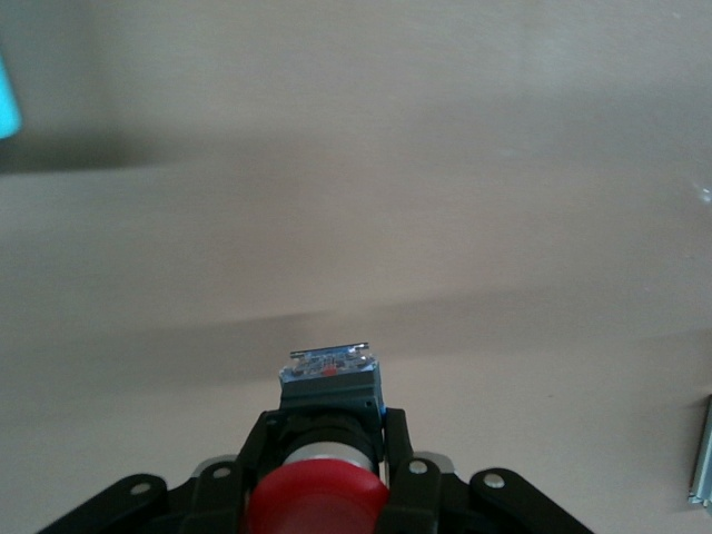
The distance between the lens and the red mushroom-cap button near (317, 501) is 10.7 cm.
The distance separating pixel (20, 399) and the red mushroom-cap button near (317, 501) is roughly 21.3 cm.
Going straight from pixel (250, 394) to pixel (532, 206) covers 18.0 cm.
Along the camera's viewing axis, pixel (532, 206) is 21.2 cm out.
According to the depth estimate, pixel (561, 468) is 28.5 cm from the camera.
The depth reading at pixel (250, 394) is 24.1 cm.
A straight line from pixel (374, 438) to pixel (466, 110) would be 14.3 cm long.
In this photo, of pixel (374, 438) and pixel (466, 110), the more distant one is pixel (466, 110).
